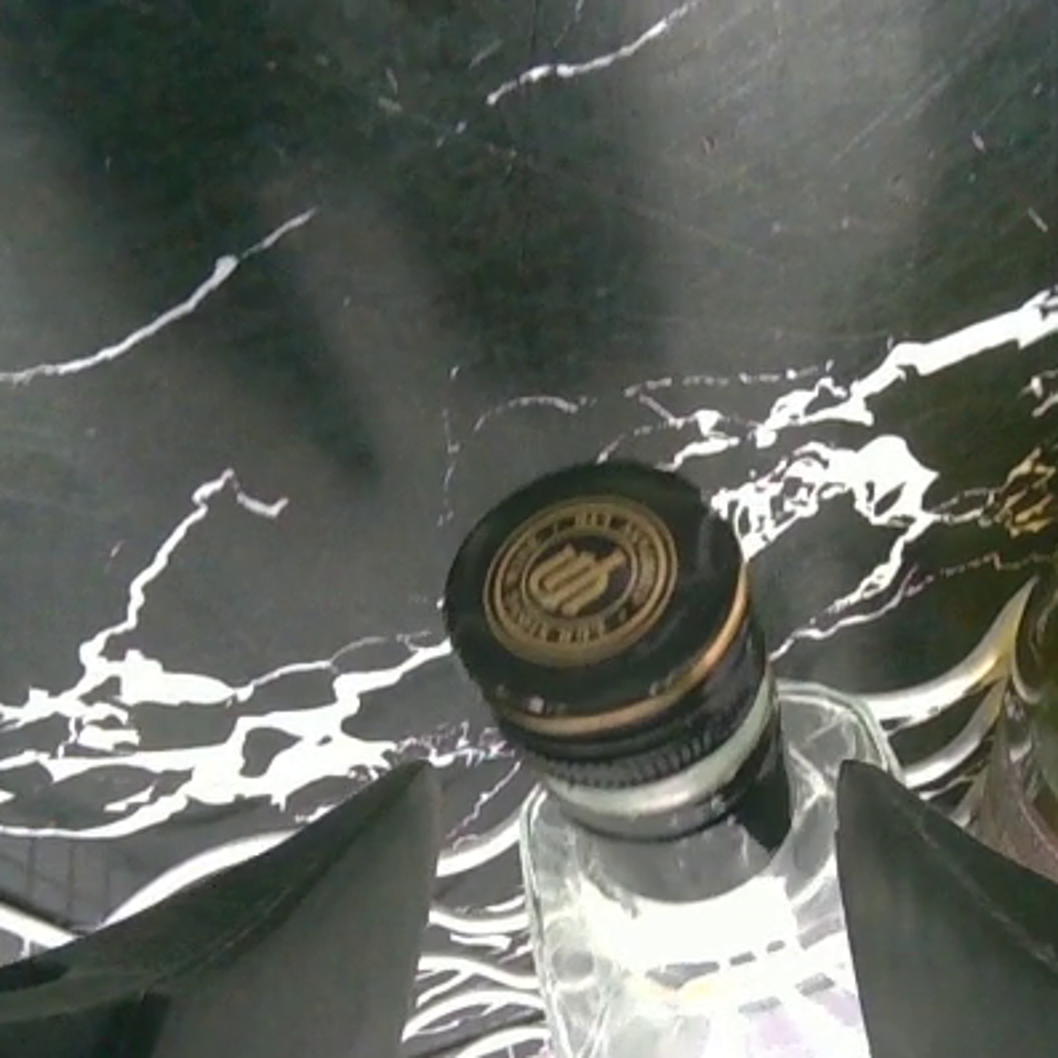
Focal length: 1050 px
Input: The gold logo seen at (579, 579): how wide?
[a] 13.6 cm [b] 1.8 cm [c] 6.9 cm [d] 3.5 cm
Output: b
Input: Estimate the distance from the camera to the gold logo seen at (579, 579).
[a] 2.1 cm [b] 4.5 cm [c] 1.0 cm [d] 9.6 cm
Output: d
